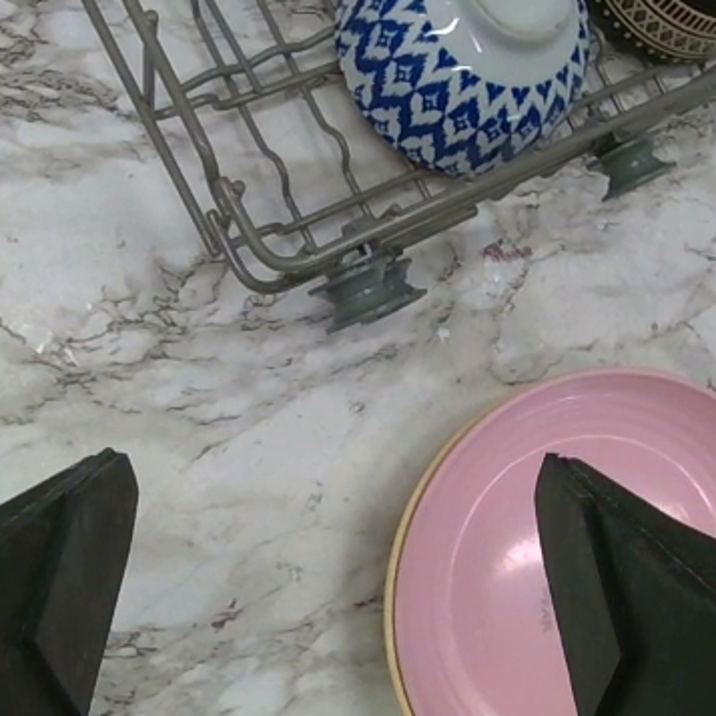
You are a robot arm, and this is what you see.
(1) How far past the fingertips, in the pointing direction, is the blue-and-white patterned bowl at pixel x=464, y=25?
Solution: around 21.7 cm
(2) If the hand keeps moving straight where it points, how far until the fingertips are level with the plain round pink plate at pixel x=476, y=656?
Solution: around 4.2 cm
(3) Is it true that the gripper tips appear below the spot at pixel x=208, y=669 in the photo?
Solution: no
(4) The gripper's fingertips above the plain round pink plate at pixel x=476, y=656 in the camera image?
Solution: yes
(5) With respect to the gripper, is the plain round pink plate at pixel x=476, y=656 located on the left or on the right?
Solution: right
